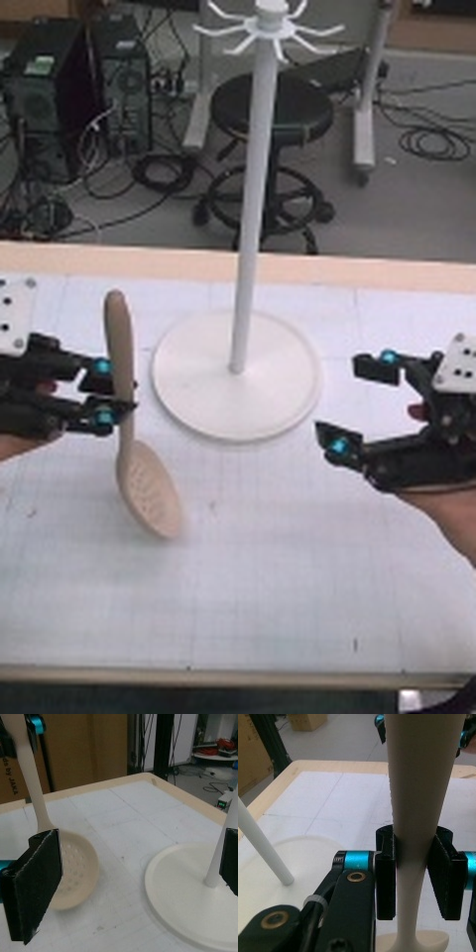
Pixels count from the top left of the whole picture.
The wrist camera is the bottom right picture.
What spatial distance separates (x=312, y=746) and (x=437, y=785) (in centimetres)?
256.1

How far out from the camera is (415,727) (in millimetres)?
54

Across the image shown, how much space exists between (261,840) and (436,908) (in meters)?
0.263

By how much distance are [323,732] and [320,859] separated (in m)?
2.615

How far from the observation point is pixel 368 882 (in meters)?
0.066

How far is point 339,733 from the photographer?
8.465 ft

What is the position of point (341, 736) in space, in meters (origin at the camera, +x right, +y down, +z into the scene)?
(-0.167, -1.104, 2.508)

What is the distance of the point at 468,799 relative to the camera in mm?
465

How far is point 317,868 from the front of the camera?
15.17 inches

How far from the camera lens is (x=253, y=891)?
1.226ft

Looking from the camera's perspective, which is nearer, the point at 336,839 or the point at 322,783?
the point at 336,839

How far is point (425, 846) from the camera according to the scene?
87 millimetres

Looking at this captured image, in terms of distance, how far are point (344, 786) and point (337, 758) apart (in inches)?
65.96

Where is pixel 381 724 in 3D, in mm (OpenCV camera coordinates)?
(29, -128, 251)

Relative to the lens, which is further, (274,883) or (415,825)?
(274,883)

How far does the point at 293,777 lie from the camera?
67.5 cm

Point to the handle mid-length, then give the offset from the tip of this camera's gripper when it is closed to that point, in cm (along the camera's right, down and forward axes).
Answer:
(415, 843), offset (-0.4, -0.3, -2.5)

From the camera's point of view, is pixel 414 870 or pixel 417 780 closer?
pixel 417 780
